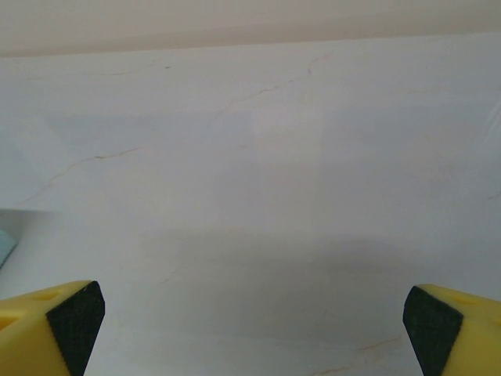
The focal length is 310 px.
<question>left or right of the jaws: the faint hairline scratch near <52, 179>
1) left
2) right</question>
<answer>1)</answer>
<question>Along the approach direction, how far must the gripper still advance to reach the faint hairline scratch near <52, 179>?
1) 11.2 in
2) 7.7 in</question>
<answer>2)</answer>
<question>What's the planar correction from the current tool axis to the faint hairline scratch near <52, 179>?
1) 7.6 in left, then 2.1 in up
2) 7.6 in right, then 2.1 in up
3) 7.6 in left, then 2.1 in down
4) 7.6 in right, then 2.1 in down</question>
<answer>3)</answer>
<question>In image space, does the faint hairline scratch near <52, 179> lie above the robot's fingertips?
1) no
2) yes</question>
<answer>2)</answer>
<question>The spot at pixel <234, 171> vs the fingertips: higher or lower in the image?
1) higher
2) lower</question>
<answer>1)</answer>
